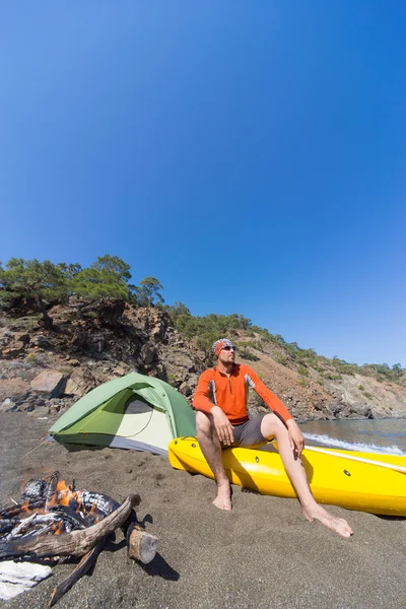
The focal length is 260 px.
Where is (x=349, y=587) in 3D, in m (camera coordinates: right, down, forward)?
(0.97, 1.88, 1.70)

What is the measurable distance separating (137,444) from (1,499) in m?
2.31

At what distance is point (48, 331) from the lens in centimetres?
1670

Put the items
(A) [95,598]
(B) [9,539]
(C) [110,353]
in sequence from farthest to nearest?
(C) [110,353]
(B) [9,539]
(A) [95,598]

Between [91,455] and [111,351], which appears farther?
[111,351]

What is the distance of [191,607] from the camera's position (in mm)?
1498

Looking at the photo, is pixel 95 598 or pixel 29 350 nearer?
pixel 95 598

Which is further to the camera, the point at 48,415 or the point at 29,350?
the point at 29,350

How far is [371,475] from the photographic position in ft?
9.38

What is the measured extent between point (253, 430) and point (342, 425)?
20.1 meters

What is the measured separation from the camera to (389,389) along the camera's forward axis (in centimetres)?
3969

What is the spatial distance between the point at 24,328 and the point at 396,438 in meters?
22.5

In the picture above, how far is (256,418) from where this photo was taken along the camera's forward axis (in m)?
3.31

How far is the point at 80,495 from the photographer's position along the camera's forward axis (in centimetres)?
222

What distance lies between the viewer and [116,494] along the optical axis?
9.73ft

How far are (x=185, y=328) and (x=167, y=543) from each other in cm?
2882

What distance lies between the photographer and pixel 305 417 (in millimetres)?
21625

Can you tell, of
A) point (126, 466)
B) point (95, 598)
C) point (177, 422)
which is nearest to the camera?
point (95, 598)

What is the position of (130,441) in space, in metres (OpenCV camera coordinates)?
(-1.39, 2.61, 4.89)

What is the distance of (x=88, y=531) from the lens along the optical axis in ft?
5.57

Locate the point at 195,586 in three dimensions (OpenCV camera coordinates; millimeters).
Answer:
(-49, 1818, 1652)

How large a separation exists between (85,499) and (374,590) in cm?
220

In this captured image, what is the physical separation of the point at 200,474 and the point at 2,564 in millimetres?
2499
